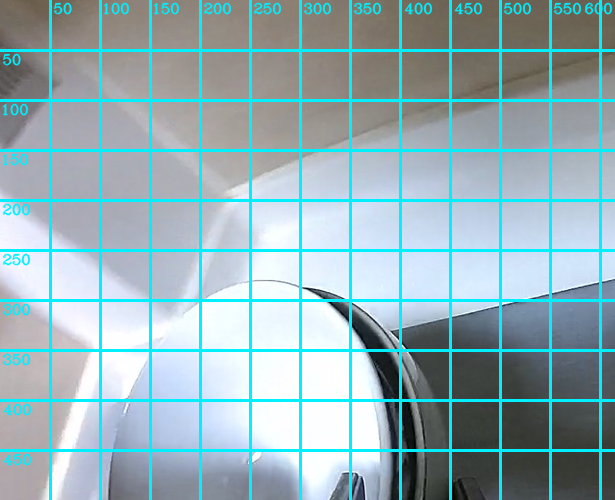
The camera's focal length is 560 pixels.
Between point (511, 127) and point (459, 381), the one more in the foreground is point (459, 381).
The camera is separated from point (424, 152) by 43.2 cm.
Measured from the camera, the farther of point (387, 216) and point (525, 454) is point (387, 216).
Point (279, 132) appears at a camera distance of 47.4 cm.
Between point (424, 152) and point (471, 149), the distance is 3.7 cm.
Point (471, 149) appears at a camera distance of 41.4 cm.
